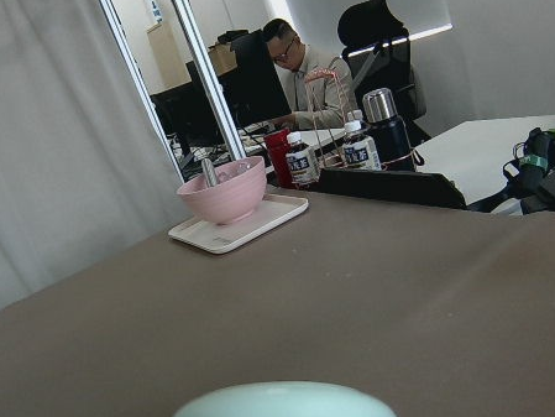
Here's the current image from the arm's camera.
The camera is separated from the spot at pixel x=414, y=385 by 19.7 inches.
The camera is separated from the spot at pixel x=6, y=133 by 67.1 inches.
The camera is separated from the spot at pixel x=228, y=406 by 4.8 inches.
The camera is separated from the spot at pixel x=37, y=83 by 68.6 inches.
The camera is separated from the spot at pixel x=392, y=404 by 19.1 inches.
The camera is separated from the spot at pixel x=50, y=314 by 40.9 inches.
